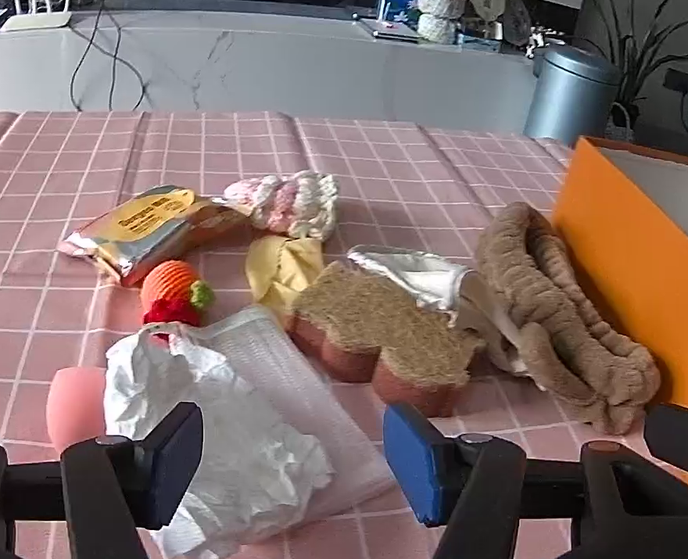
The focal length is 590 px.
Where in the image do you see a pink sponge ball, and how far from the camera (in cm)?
[73,408], 25.6 cm

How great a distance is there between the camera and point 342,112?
1.66 metres

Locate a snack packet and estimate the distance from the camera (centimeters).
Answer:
(149,231), 40.1 centimeters

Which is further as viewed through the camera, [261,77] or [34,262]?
[261,77]

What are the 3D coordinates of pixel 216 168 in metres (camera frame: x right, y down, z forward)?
(-0.126, -0.111, 0.564)

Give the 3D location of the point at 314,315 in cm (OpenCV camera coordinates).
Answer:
(-1.8, 2.2, 35.3)

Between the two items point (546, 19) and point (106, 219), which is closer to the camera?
point (106, 219)

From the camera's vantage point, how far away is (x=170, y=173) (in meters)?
0.54

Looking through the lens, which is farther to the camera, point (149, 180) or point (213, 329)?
point (149, 180)

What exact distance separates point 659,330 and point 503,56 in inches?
60.24

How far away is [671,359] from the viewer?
0.35 metres

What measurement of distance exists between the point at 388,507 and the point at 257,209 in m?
0.25

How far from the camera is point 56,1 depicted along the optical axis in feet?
4.67

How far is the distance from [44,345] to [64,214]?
0.538 ft

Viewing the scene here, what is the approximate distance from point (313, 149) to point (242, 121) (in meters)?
0.10

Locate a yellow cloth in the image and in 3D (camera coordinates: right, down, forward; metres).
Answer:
(280, 266), at (-0.048, -0.010, 0.436)

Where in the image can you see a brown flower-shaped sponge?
(381, 339)

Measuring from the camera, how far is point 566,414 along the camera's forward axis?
36.4 cm

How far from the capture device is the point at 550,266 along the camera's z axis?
431mm

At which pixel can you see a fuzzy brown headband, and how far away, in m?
(563,317), 0.374 m

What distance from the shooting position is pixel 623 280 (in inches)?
16.22

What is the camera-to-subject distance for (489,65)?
65.19 inches

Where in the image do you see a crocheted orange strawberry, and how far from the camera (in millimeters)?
(174,294), 352 millimeters
